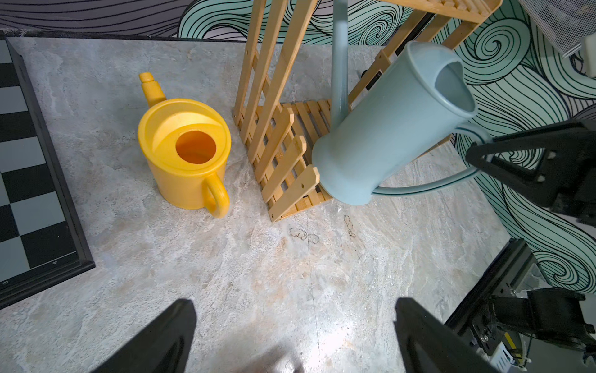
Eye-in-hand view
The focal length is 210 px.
Question: camera to the point at column 331, row 335 distance pls
Use cm.
Answer: 33.8 centimetres.

Question: please estimate depth for the point at column 501, row 30
Use cm.
Answer: 56.7 centimetres.

Question: Give me the depth of the point at column 528, row 117. Use cm.
Answer: 57.6 centimetres.

Question: How far into the scene is the point at column 266, row 83, counting from the camera in cm?
Answer: 27.3 centimetres.

Question: i need the depth for the point at column 183, row 55
Use cm.
Answer: 41.0 centimetres.

Question: How far from the camera would you say the point at column 184, row 219 is in cm?
Answer: 31.3 centimetres.

Question: what is distance of the point at column 87, row 62 to the camera
Use cm.
Answer: 33.8 centimetres.

